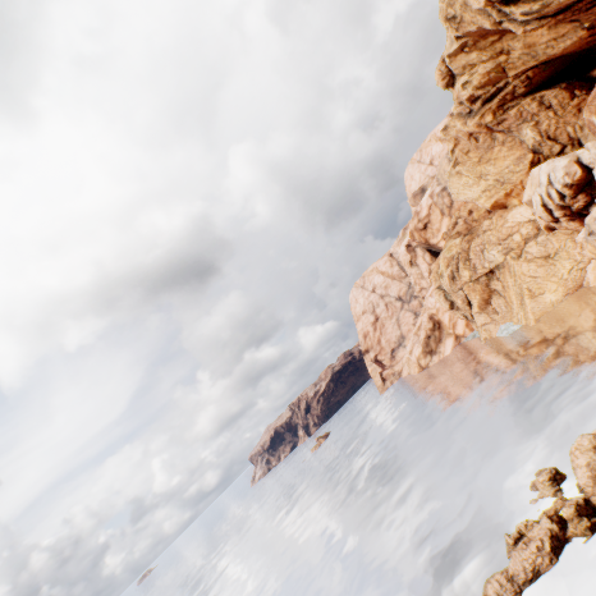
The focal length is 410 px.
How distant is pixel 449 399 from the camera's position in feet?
181

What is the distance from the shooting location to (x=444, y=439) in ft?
147

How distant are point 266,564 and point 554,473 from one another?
51427 millimetres

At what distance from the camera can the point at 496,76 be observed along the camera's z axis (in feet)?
155

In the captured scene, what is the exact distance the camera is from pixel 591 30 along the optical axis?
122 feet

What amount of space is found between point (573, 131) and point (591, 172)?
598 centimetres

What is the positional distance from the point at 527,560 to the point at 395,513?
20386mm

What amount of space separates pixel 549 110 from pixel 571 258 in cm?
1811

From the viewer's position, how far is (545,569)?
1973 cm

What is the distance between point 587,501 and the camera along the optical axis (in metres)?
20.3

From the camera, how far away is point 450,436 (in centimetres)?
4387

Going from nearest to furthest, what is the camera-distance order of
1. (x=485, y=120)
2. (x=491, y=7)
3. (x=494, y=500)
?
1. (x=494, y=500)
2. (x=491, y=7)
3. (x=485, y=120)

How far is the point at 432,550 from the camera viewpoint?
95.0ft

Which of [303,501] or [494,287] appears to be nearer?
[494,287]

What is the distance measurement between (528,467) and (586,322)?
63.7 ft

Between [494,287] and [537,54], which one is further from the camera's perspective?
[494,287]

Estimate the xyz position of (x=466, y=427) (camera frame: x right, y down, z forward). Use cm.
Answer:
(1750, 1342, 4250)

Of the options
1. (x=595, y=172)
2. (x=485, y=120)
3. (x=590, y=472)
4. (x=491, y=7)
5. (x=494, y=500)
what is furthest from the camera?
(x=485, y=120)

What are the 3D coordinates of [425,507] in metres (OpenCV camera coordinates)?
(10.99, 17.94, 35.34)

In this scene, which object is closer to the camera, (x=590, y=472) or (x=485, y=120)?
(x=590, y=472)

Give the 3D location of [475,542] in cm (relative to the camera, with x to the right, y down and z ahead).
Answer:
(1118, 1538, 2589)

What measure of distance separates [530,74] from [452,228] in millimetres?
34445

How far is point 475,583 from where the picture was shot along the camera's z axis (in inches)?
904
